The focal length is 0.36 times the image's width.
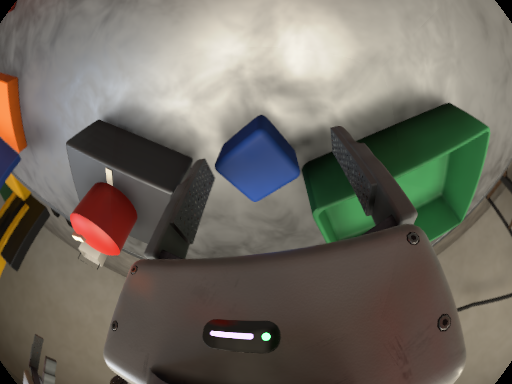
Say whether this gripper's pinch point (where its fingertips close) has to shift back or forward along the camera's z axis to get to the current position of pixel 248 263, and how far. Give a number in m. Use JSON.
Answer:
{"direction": "back", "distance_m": 0.094}

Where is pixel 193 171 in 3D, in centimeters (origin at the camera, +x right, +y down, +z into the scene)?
(-4.7, -1.5, 13.3)

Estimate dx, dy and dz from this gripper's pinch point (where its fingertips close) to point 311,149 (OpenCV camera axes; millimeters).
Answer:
(47, -13, 38)

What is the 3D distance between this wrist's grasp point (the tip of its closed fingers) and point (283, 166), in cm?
1.6

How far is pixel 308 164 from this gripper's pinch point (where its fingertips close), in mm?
59

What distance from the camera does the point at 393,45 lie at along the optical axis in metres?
0.10

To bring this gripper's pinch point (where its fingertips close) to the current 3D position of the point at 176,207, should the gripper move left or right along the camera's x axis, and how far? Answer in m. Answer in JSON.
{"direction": "left", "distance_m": 0.058}

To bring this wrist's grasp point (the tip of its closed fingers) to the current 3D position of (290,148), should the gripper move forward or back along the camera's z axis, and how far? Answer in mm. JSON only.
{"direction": "forward", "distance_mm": 21}

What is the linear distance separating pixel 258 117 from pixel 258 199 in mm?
73

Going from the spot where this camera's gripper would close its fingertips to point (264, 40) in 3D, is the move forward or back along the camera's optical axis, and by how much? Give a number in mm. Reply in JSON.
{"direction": "back", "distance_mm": 28}

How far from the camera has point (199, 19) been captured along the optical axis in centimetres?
10.0

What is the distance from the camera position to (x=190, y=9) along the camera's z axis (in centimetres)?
9.3

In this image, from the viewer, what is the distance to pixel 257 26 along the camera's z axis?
0.11 m

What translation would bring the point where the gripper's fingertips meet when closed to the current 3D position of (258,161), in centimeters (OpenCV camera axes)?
(-0.8, 0.7, -0.1)

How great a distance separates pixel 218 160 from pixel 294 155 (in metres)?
0.07

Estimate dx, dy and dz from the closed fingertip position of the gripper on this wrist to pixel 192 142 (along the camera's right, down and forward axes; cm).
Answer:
(-7.6, -2.1, 3.8)

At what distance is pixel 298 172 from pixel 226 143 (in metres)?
0.07

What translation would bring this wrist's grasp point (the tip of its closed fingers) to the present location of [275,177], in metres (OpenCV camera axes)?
(0.006, 0.018, 0.008)

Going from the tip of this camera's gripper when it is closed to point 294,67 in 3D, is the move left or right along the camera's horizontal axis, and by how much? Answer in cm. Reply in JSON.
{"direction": "right", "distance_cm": 2.3}

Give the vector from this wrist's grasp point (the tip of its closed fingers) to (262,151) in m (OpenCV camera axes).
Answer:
(-0.005, 0.000, -0.007)
